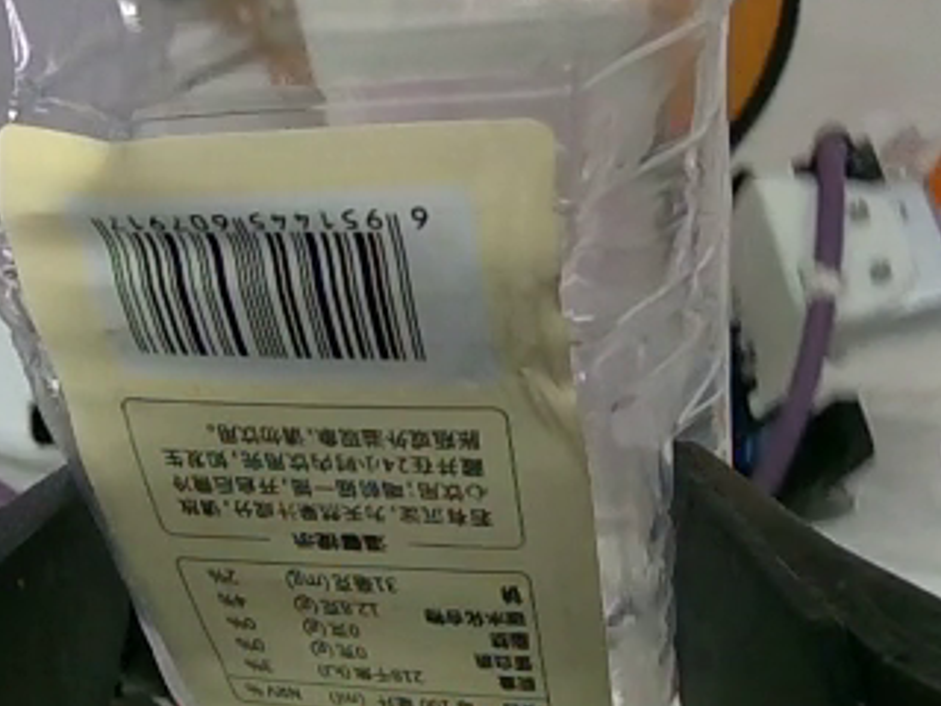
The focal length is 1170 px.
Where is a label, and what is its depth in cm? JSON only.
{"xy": [301, 330], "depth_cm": 10.5}
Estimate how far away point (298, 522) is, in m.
0.117
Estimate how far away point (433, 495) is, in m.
0.112
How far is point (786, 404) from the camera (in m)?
0.337
